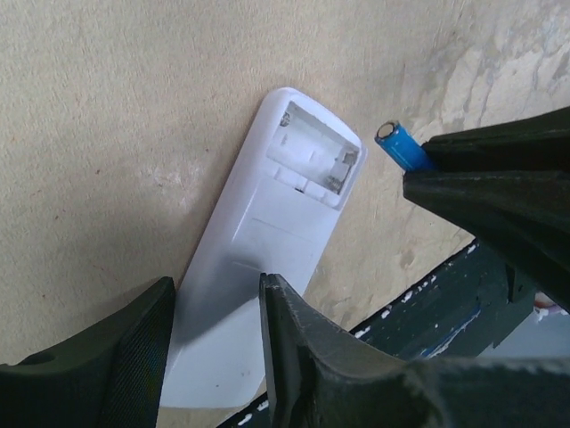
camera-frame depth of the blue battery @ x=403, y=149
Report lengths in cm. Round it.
14 centimeters.

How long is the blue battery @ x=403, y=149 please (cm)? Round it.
2 centimeters end to end.

